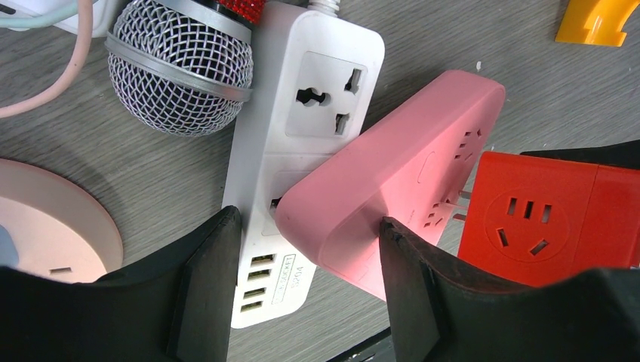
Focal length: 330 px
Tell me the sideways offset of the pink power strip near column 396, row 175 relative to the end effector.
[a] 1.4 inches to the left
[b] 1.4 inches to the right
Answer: [b] 1.4 inches to the right
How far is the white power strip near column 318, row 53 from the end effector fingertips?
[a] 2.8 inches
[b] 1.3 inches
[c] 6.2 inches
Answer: [a] 2.8 inches
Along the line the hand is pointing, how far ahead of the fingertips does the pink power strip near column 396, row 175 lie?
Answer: 0.3 inches.
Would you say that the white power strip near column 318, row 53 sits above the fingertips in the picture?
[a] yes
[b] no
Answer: [a] yes
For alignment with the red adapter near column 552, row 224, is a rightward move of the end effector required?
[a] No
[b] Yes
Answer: [b] Yes
